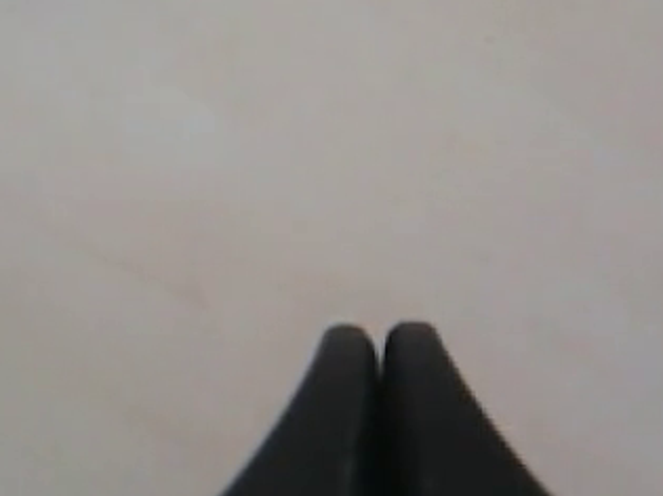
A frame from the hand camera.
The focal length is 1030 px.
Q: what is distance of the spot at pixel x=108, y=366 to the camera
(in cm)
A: Roughly 31.9 centimetres.
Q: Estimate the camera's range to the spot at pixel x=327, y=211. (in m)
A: 0.328 metres from the camera.
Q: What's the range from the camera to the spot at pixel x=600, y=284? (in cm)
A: That's 30.7 centimetres.
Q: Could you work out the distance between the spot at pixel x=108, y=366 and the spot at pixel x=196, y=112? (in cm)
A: Somewhere around 8.8 centimetres.
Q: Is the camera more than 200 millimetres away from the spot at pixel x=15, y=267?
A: Yes
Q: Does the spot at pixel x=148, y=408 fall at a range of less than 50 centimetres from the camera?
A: Yes
